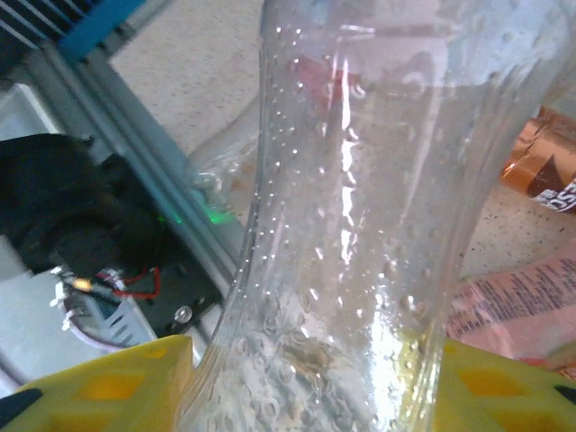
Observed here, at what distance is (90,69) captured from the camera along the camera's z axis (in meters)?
0.442

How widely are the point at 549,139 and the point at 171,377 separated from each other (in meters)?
0.257

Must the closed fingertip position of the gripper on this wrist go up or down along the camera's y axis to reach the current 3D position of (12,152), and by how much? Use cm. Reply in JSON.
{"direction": "up", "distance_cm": 7.6}

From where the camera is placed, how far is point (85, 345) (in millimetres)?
347

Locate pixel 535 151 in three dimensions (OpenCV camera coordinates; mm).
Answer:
(159, -44, 226)

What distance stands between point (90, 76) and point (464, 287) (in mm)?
477

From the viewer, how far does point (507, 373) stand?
0.069 meters

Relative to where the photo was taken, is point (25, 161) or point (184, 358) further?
point (25, 161)

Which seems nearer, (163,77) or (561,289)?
(561,289)

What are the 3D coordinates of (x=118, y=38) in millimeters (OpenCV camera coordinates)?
(-218, -232, 445)

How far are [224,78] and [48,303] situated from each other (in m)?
0.299

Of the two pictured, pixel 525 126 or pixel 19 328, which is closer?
pixel 525 126

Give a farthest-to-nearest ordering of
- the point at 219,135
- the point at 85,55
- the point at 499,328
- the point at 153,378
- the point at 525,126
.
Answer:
the point at 85,55, the point at 219,135, the point at 525,126, the point at 499,328, the point at 153,378

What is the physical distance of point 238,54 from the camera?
1.221 feet

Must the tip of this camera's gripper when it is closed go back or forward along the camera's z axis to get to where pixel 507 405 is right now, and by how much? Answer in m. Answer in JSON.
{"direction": "back", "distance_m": 0.035}

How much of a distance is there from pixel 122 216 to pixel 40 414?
0.225 metres

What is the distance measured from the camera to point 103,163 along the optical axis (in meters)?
0.376

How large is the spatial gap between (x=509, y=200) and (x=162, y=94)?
1.163 feet

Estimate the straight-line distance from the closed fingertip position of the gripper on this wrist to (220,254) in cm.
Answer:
25.2

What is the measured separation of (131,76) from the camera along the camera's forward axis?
0.402m

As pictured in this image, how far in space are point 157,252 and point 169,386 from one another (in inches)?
10.98

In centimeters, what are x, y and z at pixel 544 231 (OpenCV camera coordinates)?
(19.5, 0.9, 26.6)

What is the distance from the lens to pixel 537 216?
270mm

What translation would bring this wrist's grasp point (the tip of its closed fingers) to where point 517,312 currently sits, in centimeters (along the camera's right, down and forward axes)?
(13.2, 2.0, 11.0)

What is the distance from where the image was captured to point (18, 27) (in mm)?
424

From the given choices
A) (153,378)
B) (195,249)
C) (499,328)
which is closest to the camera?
(153,378)

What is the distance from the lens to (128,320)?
0.337 meters
